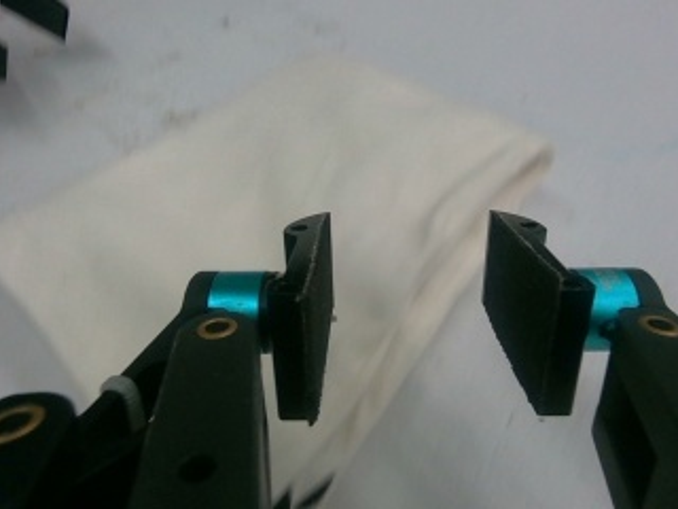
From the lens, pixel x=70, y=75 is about 314 mm away.
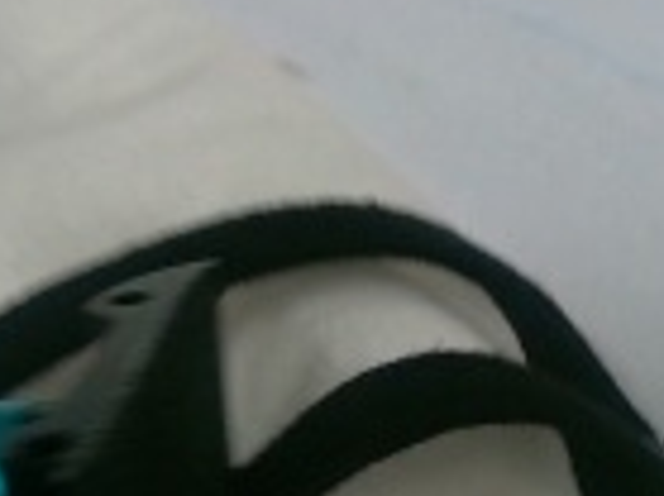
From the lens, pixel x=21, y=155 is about 147 mm away.
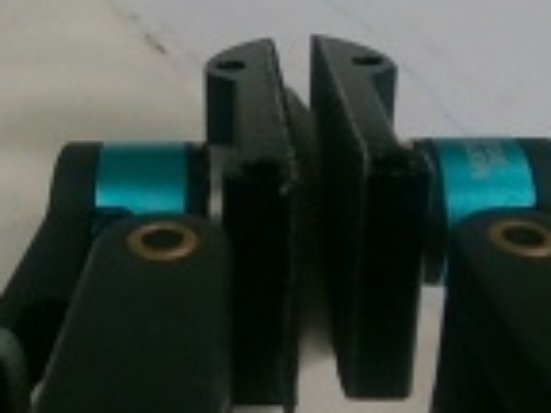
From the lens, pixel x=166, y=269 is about 70 mm away.
